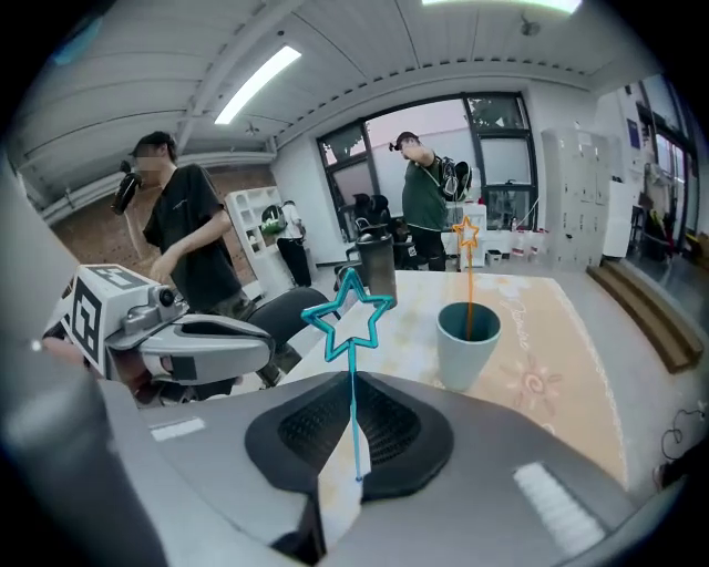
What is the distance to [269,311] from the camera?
672mm

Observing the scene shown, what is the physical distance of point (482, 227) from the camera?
5.773 feet

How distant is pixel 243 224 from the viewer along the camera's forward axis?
2440mm

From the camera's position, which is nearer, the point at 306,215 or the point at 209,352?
the point at 209,352

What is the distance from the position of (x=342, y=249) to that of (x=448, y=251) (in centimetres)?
193.0

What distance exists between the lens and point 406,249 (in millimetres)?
1651

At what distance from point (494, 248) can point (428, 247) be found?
137.1 cm

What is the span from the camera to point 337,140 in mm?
2493

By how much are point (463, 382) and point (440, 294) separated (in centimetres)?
29.2

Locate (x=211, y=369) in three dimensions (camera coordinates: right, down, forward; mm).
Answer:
(-102, 58, 91)

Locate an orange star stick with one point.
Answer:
(470, 297)

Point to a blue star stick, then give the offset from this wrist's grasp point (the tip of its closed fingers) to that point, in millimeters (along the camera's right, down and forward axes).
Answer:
(350, 316), offset (-2, 27, 360)

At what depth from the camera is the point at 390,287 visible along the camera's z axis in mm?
422

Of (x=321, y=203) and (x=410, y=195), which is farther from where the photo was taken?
(x=321, y=203)

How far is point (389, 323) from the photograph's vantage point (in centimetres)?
39.6

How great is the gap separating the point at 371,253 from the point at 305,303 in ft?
1.65

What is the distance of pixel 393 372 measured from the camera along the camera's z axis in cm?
27.6

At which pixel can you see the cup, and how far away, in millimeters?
(468, 346), 153 millimeters

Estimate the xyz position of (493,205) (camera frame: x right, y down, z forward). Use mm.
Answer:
(2167, -1278, 2011)

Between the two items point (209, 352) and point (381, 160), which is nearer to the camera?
point (209, 352)
